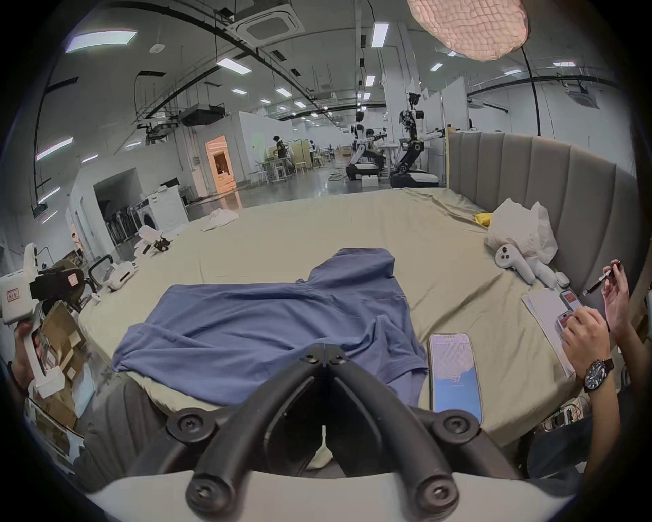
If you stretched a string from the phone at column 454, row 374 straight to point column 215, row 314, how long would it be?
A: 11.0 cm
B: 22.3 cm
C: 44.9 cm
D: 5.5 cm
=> C
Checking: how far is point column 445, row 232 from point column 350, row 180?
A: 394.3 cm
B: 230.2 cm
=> A
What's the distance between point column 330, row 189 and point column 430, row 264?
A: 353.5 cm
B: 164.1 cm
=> A
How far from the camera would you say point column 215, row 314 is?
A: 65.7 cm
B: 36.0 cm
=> B
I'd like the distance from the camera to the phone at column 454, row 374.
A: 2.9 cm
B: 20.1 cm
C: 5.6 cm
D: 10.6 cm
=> B
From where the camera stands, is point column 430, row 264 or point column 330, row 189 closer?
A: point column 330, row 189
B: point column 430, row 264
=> B
